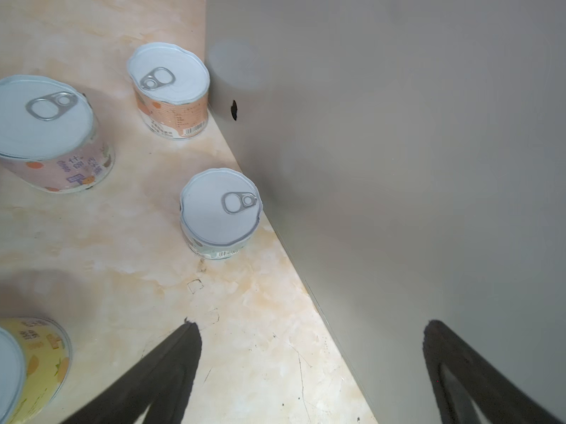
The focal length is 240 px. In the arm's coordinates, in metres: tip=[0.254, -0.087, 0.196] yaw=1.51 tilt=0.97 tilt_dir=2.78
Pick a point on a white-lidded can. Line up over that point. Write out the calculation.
White-lidded can: pixel (220, 212)
Going straight down, the gripper lands at: (239, 329)
Error right in the picture ≈ -0.037 m
Error up in the picture ≈ 0.092 m
Picture right, in the arm's axes = (cos(yaw), sin(yaw)) = (cos(1.51), sin(1.51)) = (0.061, 0.998)
Picture up, in the arm's axes = (-sin(yaw), cos(yaw)) = (-0.998, 0.061)
Move = error right × picture right + error up × picture up = -0.037 × (0.061, 0.998) + 0.092 × (-0.998, 0.061) = (-0.094, -0.031) m
New position = tip + move = (0.254, -0.087) + (-0.094, -0.031) = (0.160, -0.118) m
Distance to move = √((-0.094)² + (-0.031)²) = 0.099 m
Lined up before the move (within 0.02 m)? 0.099 ≥ 0.02, so no
